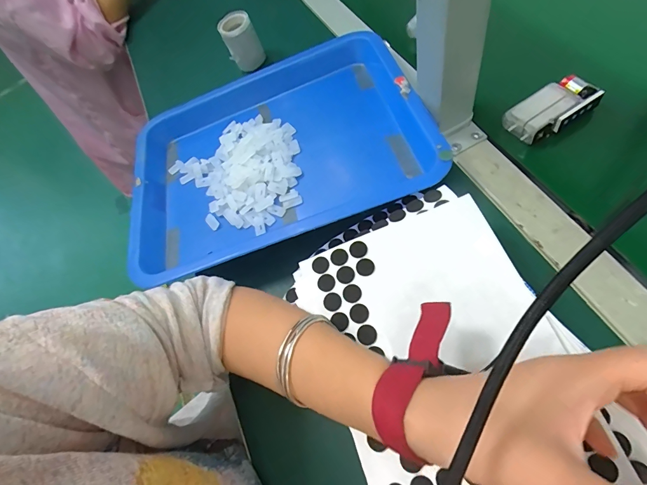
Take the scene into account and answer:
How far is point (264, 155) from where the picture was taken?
1.303 ft

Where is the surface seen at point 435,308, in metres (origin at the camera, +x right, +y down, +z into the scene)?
(0.069, 0.041, 0.217)

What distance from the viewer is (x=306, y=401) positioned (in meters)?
0.22

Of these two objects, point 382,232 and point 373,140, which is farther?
point 373,140

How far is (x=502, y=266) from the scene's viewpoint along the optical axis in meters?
0.26

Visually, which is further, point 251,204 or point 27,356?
point 251,204

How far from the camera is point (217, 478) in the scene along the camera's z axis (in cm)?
23.4

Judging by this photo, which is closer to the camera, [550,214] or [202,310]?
[202,310]

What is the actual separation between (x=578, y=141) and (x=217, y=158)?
0.62 m

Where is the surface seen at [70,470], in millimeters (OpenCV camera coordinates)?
(-123, 111, 171)

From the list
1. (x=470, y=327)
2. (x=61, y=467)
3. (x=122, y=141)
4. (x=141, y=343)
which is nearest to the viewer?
(x=61, y=467)

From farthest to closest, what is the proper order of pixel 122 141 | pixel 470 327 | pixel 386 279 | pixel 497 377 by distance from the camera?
1. pixel 122 141
2. pixel 386 279
3. pixel 470 327
4. pixel 497 377

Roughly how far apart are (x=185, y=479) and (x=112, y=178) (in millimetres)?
1144

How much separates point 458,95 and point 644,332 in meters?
0.24

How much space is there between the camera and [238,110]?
1.518 feet

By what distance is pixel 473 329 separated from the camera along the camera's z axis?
0.25 m

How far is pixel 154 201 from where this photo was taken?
1.376ft

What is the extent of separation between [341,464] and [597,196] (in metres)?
0.64

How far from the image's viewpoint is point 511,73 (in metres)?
0.63

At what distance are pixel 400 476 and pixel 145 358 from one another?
0.581 ft

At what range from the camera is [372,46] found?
415 mm

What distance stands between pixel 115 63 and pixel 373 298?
720mm

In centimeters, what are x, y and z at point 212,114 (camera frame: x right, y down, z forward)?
(-14.5, -16.7, 45.9)
